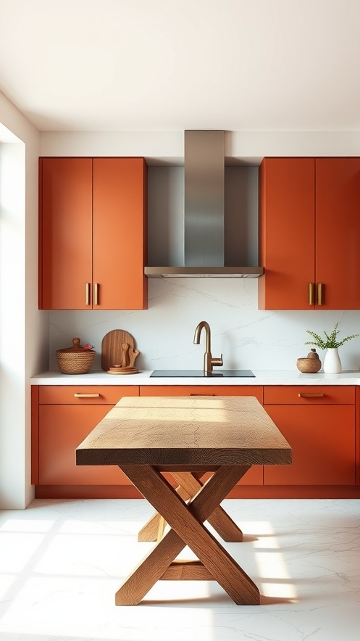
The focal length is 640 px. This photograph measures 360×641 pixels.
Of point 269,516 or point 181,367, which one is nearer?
point 269,516

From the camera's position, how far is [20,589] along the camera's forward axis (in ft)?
9.94

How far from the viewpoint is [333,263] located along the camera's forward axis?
15.1 feet

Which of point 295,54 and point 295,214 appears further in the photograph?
point 295,214

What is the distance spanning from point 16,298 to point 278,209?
1956mm

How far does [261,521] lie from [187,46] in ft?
9.10

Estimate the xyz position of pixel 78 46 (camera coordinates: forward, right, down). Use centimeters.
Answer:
(315, -50, -135)

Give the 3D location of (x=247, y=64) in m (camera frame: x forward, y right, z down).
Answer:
(3.34, 0.35, -1.34)

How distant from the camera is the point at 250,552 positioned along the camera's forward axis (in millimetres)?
3450

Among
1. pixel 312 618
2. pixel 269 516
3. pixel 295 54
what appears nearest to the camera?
pixel 312 618

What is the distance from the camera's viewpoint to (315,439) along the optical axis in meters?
4.39

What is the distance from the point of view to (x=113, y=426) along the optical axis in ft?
9.47

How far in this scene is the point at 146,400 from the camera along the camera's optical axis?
3.67 m

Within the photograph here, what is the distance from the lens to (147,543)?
11.8ft

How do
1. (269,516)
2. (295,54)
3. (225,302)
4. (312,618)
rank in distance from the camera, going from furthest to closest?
(225,302) > (269,516) > (295,54) > (312,618)

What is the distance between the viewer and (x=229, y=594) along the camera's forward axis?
286 cm

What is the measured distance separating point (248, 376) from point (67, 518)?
1.53 m

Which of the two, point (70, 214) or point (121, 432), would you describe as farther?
point (70, 214)

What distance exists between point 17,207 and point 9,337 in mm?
869

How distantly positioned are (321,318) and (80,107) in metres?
2.38

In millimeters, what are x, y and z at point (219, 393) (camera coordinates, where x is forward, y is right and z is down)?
(4407, 276, 505)

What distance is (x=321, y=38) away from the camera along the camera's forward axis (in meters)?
3.01

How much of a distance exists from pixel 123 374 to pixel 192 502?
1.93m
